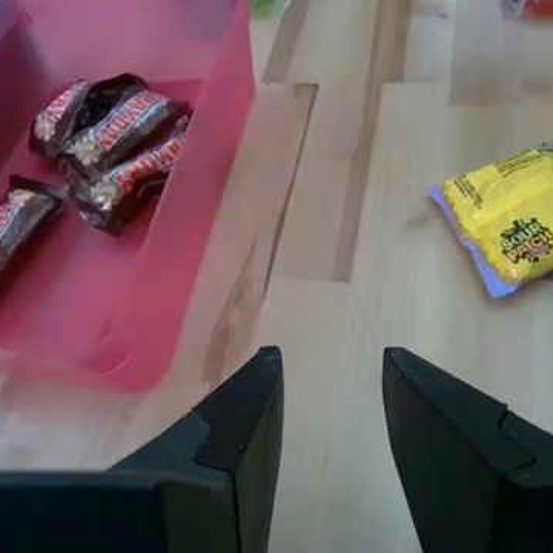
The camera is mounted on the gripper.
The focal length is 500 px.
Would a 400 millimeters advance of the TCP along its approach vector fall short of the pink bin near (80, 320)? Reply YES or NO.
NO
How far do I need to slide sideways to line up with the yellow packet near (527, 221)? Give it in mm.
For the yellow packet near (527, 221): 107 millimeters right.
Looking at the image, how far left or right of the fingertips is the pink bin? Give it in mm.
About 127 millimeters left, I think.
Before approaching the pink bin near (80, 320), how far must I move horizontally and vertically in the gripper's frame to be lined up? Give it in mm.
Go 127 millimeters left and 60 millimeters down.
